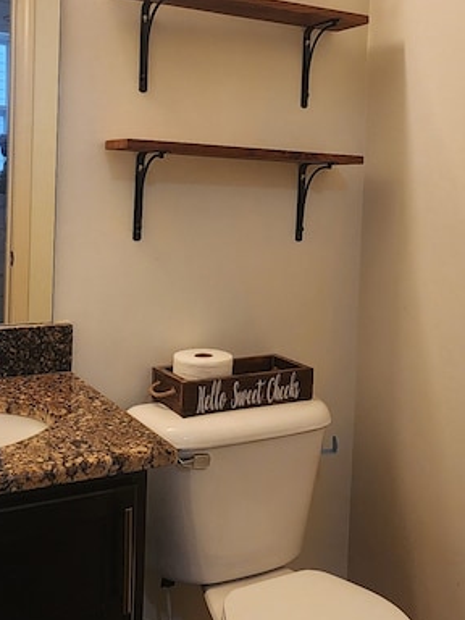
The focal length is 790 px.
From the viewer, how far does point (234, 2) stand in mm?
1785

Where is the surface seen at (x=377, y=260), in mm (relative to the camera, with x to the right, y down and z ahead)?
(404, -140, 2169)

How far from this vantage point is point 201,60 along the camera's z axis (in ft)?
6.27

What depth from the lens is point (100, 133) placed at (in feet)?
5.95

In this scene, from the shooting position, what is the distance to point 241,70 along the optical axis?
6.46ft

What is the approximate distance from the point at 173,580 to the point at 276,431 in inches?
16.2

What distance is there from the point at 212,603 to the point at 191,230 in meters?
0.86

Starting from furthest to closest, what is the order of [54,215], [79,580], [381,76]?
[381,76] → [54,215] → [79,580]

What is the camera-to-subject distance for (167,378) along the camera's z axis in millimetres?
1882

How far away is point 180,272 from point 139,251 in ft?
0.40

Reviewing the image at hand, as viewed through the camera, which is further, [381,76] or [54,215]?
[381,76]

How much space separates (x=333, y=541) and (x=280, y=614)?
0.72m

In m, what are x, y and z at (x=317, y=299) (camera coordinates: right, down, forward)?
(0.24, -0.03, 2.19)

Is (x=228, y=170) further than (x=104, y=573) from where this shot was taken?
Yes

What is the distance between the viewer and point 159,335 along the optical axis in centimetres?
197

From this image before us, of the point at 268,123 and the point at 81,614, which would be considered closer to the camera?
the point at 81,614

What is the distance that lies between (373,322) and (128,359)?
2.30 feet

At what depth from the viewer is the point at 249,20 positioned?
195 centimetres

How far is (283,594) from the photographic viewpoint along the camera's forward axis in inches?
67.4

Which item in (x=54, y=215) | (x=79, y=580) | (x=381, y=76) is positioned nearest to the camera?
(x=79, y=580)

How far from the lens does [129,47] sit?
5.96 ft

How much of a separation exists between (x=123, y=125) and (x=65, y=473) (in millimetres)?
877

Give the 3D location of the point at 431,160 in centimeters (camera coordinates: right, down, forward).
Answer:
(51, -38, 195)
